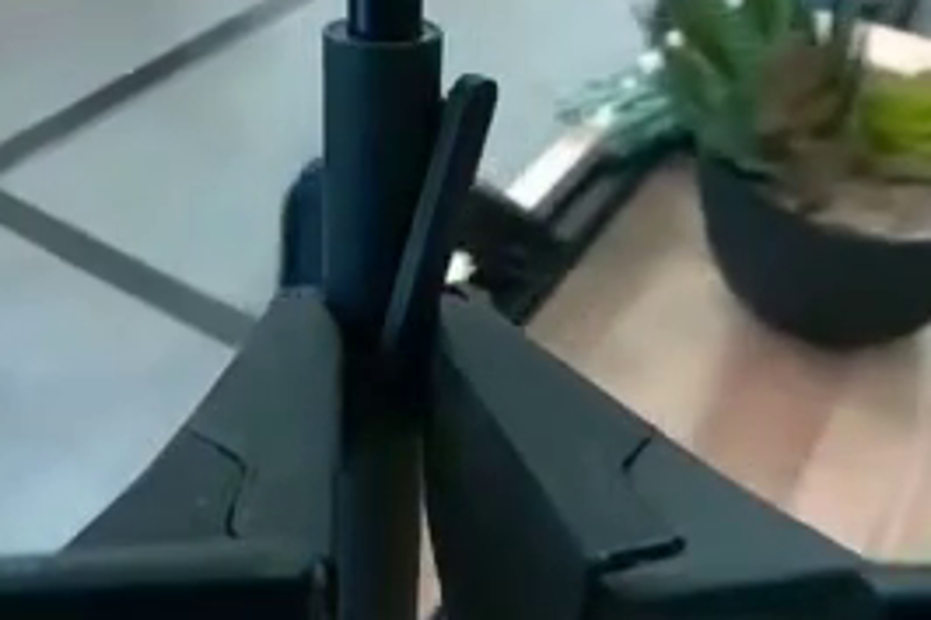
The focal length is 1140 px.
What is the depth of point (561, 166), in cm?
45.0
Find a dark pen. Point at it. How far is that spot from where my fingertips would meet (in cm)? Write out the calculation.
Where the fingertips would meet: at (413, 352), depth ≈ 11.0 cm
Dark pen: at (383, 145), depth ≈ 10.0 cm
Forward = object depth - fingertip depth = 10.0 - 11.0 = -1.0 cm
Right of the fingertips ≈ -0.4 cm
Down from the fingertips ≈ -2.0 cm
Total distance = sqrt(forward^2 + right^2 + down^2) = sqrt((-1.0)^2 + (-0.4)^2 + (-2.0)^2) = 2.3 cm
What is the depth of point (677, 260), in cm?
42.2
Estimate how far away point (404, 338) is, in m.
0.098
